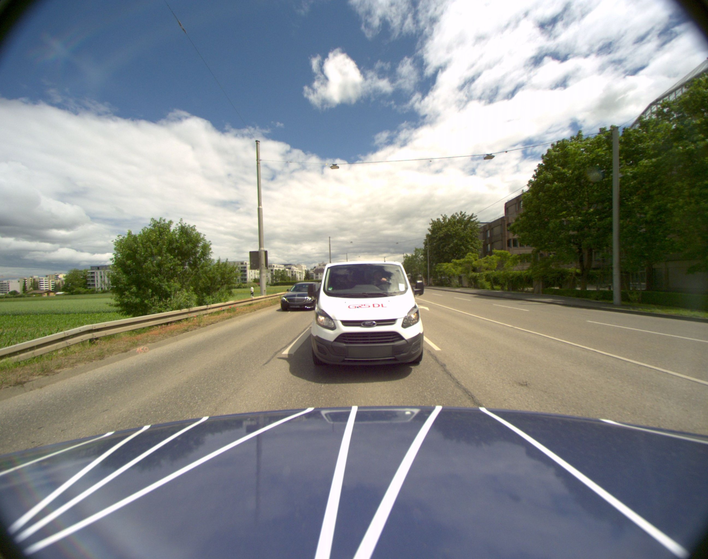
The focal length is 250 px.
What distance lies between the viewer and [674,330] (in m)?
7.77

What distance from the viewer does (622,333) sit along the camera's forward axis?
7324mm

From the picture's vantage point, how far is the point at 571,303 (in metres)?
15.0

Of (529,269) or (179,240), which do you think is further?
(529,269)

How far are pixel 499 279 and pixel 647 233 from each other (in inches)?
703

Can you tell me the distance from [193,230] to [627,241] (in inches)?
879

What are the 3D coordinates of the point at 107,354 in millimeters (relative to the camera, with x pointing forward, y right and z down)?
(5292, -5281, 1532)

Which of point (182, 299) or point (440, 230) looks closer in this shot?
point (182, 299)

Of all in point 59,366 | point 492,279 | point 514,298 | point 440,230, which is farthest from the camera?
point 440,230

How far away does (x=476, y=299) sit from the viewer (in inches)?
792

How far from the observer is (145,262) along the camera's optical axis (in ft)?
23.9

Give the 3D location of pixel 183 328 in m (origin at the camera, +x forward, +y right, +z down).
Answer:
(7.91, -5.46, 1.47)

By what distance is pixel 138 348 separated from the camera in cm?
574

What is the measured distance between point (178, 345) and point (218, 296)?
14.8 ft

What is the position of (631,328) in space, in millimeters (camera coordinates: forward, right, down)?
(8001, 8892, 1496)

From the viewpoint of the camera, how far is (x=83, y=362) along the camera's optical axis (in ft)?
15.7

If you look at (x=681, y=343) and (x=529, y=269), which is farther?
(x=529, y=269)

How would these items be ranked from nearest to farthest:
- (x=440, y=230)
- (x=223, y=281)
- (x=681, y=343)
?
(x=681, y=343), (x=223, y=281), (x=440, y=230)

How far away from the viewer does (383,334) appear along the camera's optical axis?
3.82 m

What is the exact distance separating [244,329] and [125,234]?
195 inches

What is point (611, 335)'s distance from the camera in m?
7.05

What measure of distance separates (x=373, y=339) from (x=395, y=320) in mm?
483

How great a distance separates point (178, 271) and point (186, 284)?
101 centimetres
